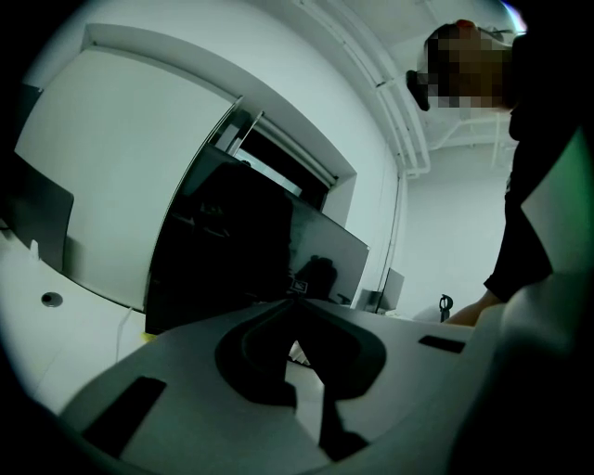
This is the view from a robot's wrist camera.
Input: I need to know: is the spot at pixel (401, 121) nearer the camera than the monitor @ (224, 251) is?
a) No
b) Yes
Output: a)
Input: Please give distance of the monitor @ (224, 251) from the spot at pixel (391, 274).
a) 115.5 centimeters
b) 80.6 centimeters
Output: a)
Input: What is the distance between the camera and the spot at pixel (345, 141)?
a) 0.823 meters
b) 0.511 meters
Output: a)
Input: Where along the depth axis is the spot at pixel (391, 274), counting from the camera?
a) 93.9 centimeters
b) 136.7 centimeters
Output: a)
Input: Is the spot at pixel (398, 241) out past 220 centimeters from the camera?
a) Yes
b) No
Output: b)
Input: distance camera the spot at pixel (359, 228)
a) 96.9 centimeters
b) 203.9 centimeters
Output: a)
